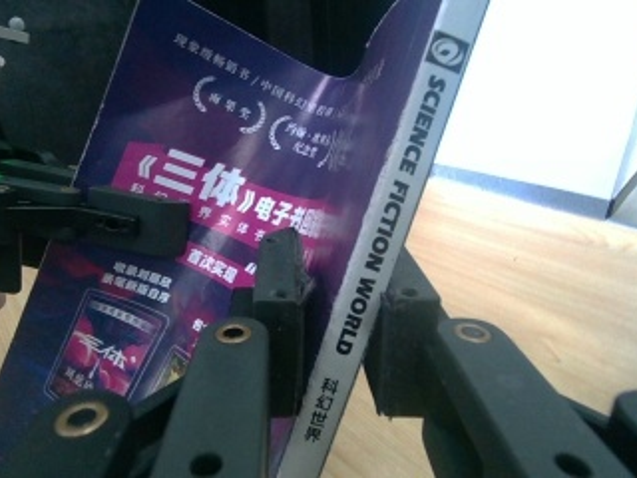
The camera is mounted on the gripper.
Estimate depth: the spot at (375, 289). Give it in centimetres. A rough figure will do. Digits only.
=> 8
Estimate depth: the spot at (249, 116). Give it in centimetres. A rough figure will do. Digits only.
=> 18
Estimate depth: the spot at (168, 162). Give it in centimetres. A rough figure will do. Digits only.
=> 18
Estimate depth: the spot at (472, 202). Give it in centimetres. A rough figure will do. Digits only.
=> 51
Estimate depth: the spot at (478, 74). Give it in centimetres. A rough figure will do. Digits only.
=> 176
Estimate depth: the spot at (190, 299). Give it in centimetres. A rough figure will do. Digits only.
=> 18
